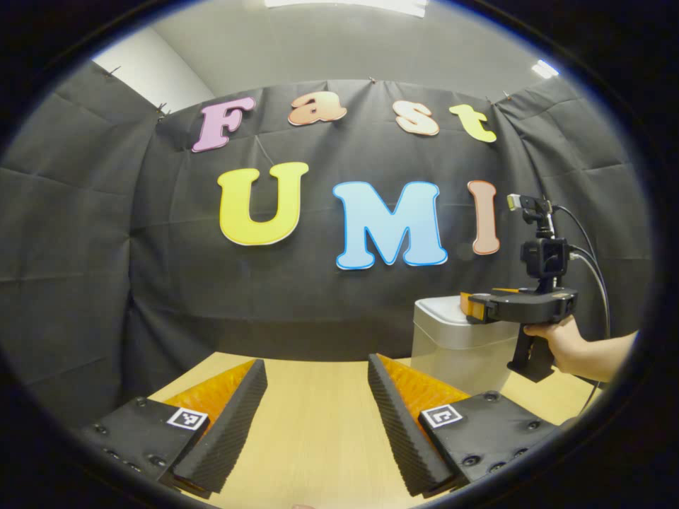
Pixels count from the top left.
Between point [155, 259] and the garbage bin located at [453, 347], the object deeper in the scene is point [155, 259].
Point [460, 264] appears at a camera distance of 77 cm.
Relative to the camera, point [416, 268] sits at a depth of 75 cm.
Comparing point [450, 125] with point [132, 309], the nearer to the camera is point [132, 309].
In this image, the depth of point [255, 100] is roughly 80 cm.
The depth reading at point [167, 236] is 73 cm.
